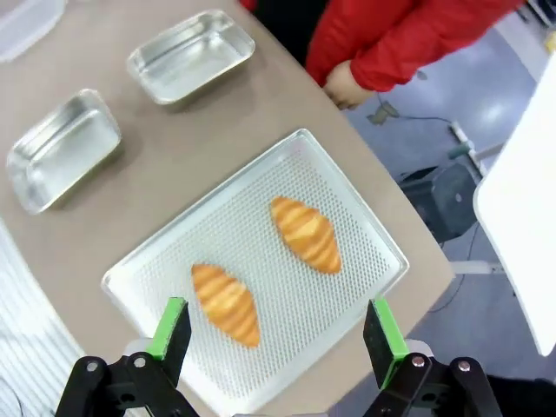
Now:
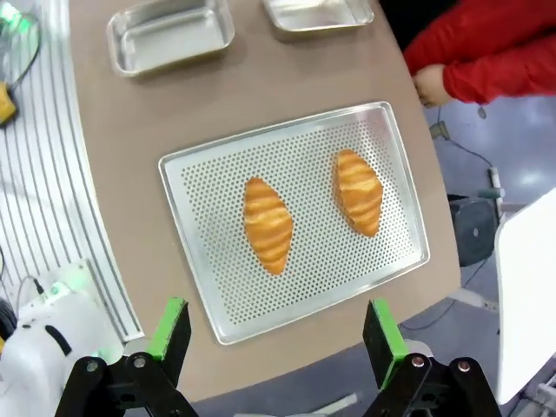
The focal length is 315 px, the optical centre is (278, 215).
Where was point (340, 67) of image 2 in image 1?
[243, 111]
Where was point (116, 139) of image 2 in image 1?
[60, 271]
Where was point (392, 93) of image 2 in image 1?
[306, 115]
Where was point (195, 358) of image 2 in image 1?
out of view
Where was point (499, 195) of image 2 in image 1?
[469, 148]
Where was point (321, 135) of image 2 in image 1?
[248, 192]
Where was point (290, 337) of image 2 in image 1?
[295, 395]
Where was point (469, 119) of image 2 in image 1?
[411, 87]
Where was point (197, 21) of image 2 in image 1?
[87, 126]
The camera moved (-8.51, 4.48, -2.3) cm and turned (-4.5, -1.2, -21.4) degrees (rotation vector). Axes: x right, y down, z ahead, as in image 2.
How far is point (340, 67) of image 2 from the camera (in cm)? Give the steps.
In image 1: (243, 111)
Lens distortion: too large to triangulate
Depth by eye ~ 51.1 cm
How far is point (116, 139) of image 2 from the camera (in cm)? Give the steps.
In image 1: (60, 271)
Lens distortion: too large to triangulate
Depth by eye ~ 43.5 cm
